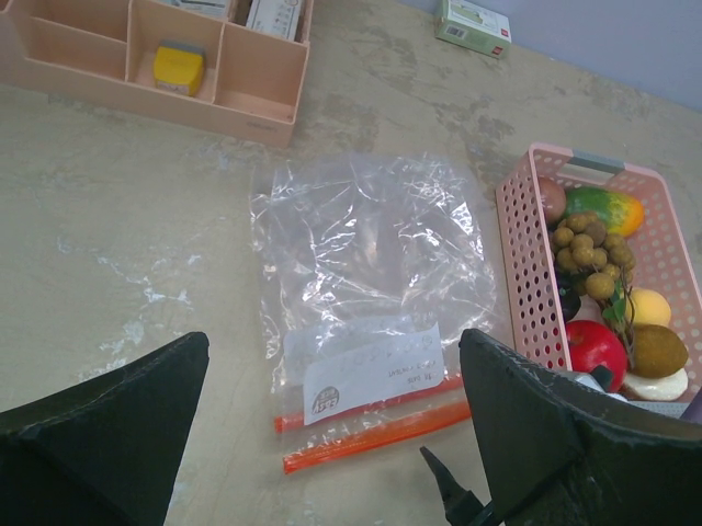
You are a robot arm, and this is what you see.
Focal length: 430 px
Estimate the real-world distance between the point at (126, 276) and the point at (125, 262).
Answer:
14 millimeters
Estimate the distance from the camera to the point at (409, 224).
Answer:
491 millimeters
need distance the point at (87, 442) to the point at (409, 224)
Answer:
434 millimeters
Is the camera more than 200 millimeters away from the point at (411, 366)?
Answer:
yes
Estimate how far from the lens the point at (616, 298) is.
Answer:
438 millimeters
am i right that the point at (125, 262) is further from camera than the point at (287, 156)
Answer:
no
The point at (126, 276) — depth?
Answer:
378 millimeters
